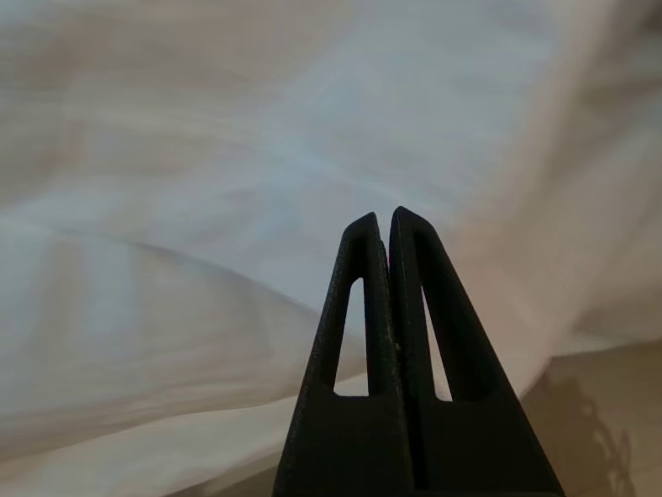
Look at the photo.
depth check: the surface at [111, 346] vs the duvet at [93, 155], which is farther surface at [111, 346]
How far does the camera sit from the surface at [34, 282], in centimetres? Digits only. 17.6
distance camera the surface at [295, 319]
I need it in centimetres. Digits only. 20.3
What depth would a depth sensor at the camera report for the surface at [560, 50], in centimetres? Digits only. 14.8
